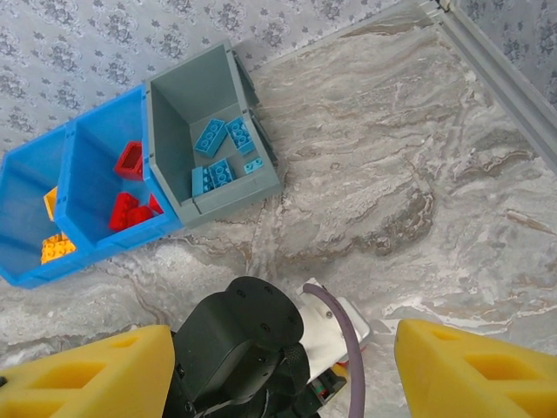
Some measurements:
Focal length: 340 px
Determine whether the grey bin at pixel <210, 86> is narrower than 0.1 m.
no
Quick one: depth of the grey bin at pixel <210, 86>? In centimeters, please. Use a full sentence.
The range from the camera to the grey bin at pixel <210, 86> is 57.9 cm.
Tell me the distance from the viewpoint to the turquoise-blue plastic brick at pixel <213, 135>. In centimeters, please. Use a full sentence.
The distance between the lens and the turquoise-blue plastic brick at pixel <213, 135> is 57.2 cm.
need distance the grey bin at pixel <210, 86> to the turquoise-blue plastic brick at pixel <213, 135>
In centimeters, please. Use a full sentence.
distance from the grey bin at pixel <210, 86> to the turquoise-blue plastic brick at pixel <213, 135> is roughly 8.6 cm
